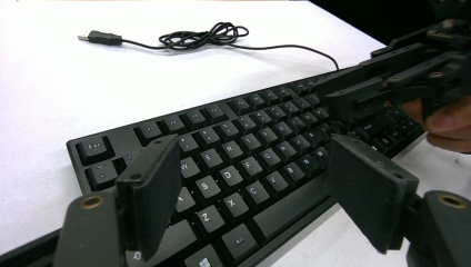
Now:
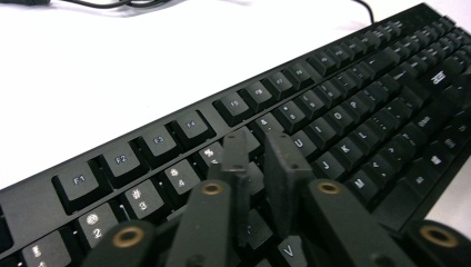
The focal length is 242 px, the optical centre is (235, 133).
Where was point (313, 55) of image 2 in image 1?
[293, 83]
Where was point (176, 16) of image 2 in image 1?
[201, 57]
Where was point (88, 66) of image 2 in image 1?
[145, 80]
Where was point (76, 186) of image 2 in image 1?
[149, 132]
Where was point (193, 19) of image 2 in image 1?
[213, 60]
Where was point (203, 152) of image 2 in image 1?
[222, 125]
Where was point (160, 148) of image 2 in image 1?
[196, 120]
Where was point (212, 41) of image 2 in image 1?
[225, 74]
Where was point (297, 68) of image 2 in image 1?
[281, 89]
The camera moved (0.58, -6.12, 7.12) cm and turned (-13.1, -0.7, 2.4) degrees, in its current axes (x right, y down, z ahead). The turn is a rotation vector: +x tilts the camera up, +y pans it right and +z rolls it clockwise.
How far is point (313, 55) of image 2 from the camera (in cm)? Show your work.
Same point in image 1: (293, 83)
Lens distortion: small
With the camera's turn undone = (293, 83) rotated by (13.1, 0.7, -2.4) degrees = (297, 18)
Parallax in y = 18 - 55 = -37 px
Pixels from centre = 18 - 133 = -115 px
Depth = (focal length * move down - pixels from centre * move ahead) / parallax = (242 * (-6.12) - (-115) * 7.12) / (-37) = (-1481.04 - (-818.8)) / (-37) = -662.24 / (-37) = 17.9 cm
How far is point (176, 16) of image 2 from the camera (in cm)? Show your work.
Same point in image 1: (201, 57)
Lens distortion: small
With the camera's turn undone = (201, 57) rotated by (13.1, 0.7, -2.4) degrees = (196, -8)
Parallax in y = -8 - 16 = -24 px
Pixels from centre = -8 - 133 = -141 px
Depth = (focal length * move down - pixels from centre * move ahead) / parallax = (242 * (-6.12) - (-141) * 7.12) / (-24) = (-1481.04 - (-1003.92)) / (-24) = -477.12 / (-24) = 19.9 cm
